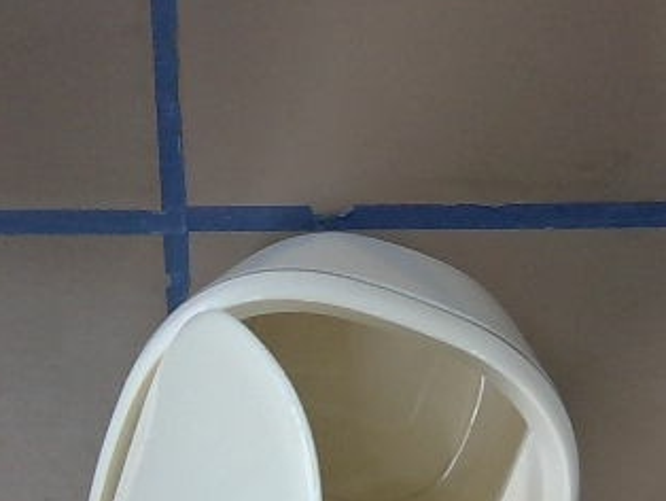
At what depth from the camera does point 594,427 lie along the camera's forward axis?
0.387 metres

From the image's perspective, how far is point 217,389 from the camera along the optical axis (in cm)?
22.6

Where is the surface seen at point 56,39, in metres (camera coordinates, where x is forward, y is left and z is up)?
(0.377, 0.103, 0.078)

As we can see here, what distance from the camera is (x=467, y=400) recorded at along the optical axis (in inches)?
15.19

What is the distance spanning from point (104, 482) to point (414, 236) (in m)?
0.162

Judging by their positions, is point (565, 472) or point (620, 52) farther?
point (620, 52)

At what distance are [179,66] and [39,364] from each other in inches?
5.22

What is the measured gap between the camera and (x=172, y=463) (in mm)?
238

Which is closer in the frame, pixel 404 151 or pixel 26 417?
pixel 404 151

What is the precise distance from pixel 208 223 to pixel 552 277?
0.135 m

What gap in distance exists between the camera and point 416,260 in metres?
0.338

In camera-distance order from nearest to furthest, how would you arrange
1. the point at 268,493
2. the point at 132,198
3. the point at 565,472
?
the point at 268,493 < the point at 565,472 < the point at 132,198

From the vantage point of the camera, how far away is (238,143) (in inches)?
14.91

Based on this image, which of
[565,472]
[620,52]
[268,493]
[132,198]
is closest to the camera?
[268,493]

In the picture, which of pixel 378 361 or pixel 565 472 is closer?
pixel 565 472

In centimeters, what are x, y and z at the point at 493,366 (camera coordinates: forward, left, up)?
(24.9, -4.1, -3.0)

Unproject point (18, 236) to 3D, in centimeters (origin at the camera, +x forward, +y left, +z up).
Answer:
(39.2, 12.3, 0.5)

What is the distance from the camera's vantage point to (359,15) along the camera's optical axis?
368mm

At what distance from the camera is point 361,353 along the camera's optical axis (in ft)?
1.264

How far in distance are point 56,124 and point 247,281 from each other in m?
0.161

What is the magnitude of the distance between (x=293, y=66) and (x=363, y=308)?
0.491ft

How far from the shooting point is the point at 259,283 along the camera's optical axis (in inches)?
10.03

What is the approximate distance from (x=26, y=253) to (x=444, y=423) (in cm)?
17.9
